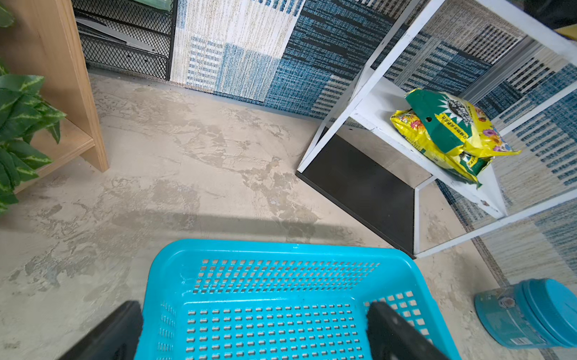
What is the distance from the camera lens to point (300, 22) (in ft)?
1.610

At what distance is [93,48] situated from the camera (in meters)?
0.325

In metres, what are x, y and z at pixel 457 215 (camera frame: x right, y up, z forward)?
(0.484, -0.098, 0.767)

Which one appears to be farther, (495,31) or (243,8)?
(495,31)

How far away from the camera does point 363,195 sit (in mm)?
569

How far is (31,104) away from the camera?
0.501 feet

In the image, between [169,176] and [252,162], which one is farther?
[252,162]

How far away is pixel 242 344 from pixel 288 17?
53.4 centimetres

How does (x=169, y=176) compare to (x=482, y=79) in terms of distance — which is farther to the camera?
(x=482, y=79)

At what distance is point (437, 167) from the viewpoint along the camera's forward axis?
15.60 inches

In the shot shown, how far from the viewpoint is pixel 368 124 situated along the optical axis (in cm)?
39.4

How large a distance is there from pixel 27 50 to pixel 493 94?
100.4 centimetres

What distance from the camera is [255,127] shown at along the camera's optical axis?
55.1 cm

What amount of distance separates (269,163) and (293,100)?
0.704 feet

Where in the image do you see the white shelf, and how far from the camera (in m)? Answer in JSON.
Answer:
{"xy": [375, 107], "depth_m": 0.429}

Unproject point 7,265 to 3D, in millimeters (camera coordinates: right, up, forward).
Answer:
(-312, -90, 226)

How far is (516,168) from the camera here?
0.678 meters

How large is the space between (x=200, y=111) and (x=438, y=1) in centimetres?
41.7
